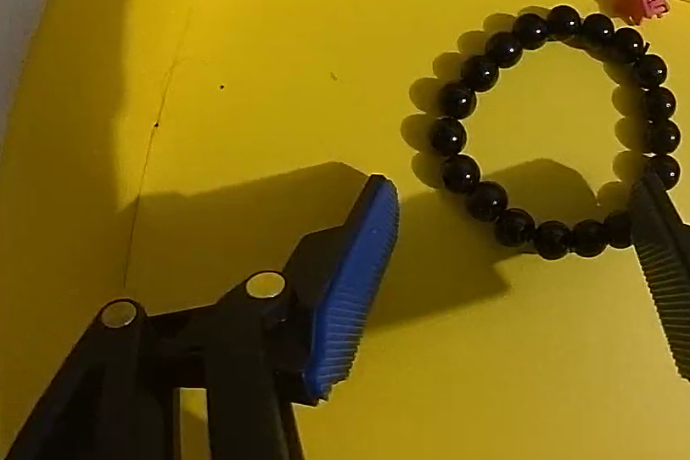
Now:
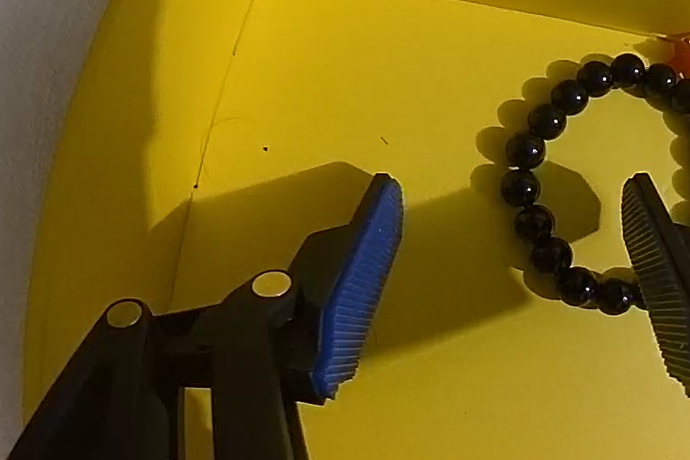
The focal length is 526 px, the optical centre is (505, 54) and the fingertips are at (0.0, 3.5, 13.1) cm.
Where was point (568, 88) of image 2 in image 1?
[501, 40]
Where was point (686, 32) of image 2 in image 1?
out of view
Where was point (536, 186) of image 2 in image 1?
[462, 135]
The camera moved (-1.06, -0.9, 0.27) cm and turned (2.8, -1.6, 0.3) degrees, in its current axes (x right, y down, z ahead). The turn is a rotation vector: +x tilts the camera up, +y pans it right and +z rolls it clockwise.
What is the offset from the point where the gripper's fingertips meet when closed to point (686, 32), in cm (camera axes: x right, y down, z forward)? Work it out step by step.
Same point in image 1: out of view, so can't triangulate
Estimated depth ~ 14.7 cm
Right of the camera ~ 5.3 cm
Down from the camera ~ -0.6 cm
From the fingertips = (right, down, depth) - fingertips = (5.3, -0.6, 14.7) - (0.0, 3.5, 13.1) = (5.3, -4.1, 1.6) cm
If I closed now, would that point be between the fingertips? no
